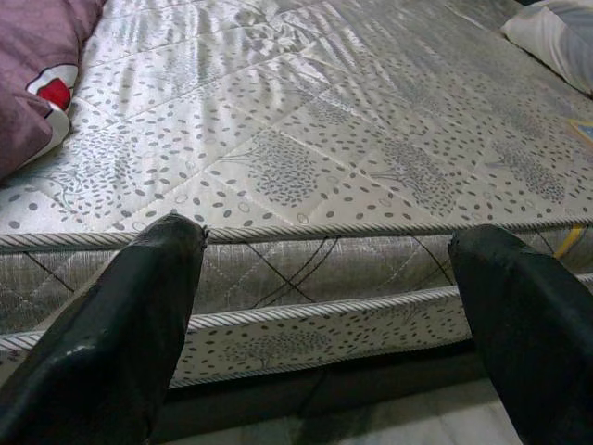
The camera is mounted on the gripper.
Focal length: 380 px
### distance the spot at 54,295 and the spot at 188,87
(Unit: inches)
About 10.4 in apart.

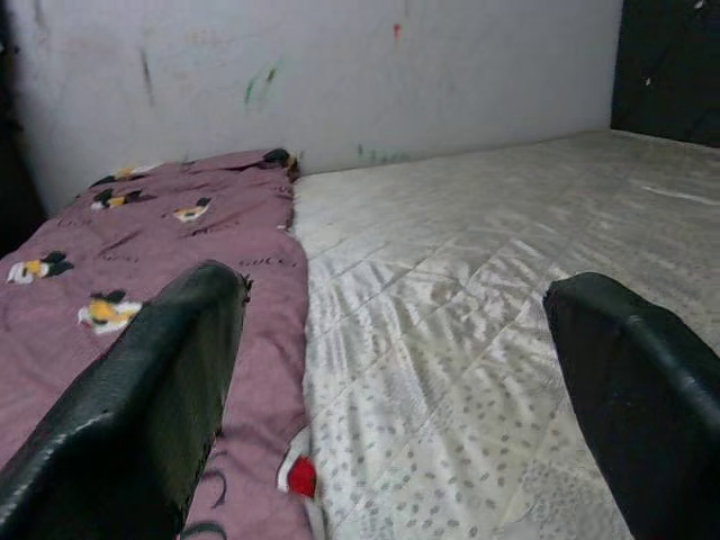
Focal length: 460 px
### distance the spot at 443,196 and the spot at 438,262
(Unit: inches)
About 14.6 in apart.

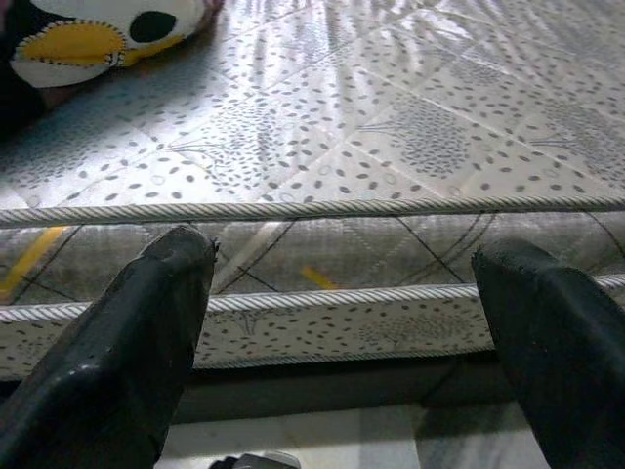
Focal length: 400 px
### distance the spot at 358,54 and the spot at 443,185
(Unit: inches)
About 7.9 in apart.

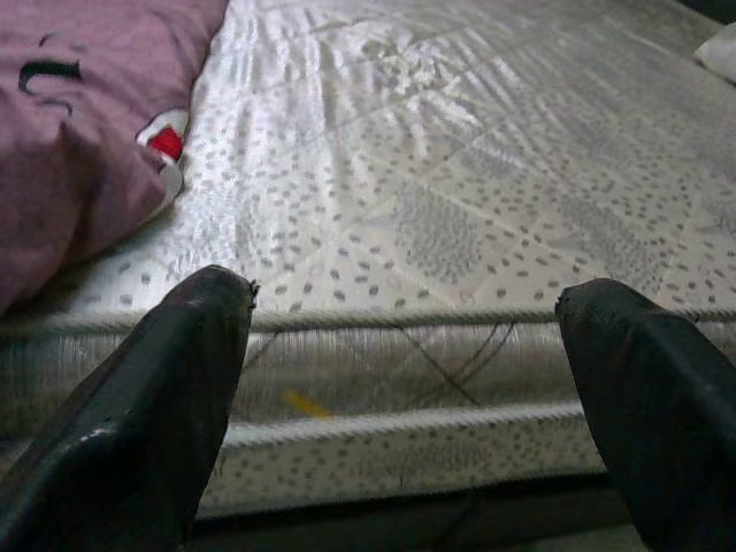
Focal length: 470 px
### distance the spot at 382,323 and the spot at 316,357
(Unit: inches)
About 1.8 in apart.

